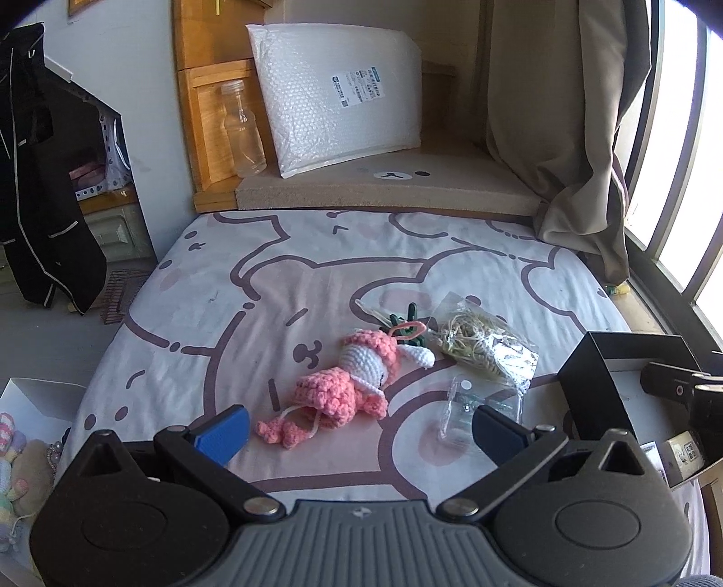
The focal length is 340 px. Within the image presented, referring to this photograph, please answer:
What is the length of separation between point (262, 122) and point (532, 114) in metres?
0.547

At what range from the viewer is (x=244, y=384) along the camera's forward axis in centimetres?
30.2

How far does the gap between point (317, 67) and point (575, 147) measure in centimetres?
50.7

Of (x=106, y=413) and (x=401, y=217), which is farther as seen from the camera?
(x=401, y=217)

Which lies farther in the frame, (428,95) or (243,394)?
(428,95)

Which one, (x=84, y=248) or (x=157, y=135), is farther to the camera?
(x=84, y=248)

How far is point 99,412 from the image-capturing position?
264 mm

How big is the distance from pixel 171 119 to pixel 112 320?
1.414 feet

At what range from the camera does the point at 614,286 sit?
53.0 centimetres

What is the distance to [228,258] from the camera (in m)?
0.448

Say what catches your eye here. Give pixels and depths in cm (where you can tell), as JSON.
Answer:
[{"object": "clear bottle", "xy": [244, 131]}, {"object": "pink crocheted doll", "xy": [348, 384], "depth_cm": 26.2}, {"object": "black open box", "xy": [592, 384], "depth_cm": 25.8}, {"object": "bubble-wrap mailer", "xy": [339, 90], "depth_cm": 52.7}, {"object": "small clear packet", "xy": [470, 409]}]

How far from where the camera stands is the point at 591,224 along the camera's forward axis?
1.560 ft

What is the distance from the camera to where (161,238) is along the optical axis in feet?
1.923

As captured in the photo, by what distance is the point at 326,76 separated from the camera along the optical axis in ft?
1.637

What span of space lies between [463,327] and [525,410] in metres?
0.106

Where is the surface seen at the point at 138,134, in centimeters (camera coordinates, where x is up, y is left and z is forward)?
(34.9, 39.8, 42.9)

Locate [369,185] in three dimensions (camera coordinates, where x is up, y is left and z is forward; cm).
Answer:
(23.7, -1.7, 52.1)

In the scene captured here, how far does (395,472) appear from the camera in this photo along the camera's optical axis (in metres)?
0.251
